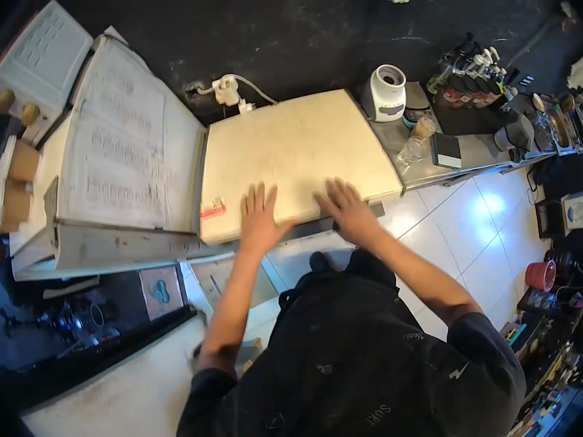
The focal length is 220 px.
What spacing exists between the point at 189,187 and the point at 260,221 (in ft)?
1.038

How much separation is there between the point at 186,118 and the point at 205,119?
126 mm

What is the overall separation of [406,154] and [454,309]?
56.6cm

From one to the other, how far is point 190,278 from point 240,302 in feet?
4.249

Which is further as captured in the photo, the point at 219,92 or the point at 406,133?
the point at 406,133

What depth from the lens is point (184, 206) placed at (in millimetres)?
603

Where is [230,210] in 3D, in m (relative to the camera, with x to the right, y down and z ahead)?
(-0.161, -0.020, 0.572)

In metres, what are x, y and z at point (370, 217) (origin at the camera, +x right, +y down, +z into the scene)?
(0.174, -0.001, 0.470)

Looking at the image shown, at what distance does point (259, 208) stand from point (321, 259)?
37.11 inches

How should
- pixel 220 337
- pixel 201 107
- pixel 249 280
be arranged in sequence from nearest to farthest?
pixel 220 337 → pixel 249 280 → pixel 201 107

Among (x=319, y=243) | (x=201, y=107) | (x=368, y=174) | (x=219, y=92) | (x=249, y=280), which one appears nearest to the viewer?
(x=249, y=280)

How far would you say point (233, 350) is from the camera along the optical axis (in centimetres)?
39.2

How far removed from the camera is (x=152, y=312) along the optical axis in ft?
5.022

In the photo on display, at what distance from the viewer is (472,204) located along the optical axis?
1313 millimetres

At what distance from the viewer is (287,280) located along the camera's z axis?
1.474 meters

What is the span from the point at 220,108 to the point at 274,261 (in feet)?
3.322

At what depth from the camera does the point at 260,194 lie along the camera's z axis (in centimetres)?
55.2

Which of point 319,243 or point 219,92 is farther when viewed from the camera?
point 319,243

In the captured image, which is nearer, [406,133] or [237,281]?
[237,281]

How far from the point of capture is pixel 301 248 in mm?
1445

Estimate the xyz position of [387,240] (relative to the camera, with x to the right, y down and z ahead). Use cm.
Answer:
(20.0, 4.6, 43.5)

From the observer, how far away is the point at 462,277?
1337mm

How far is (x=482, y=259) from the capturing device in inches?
52.83
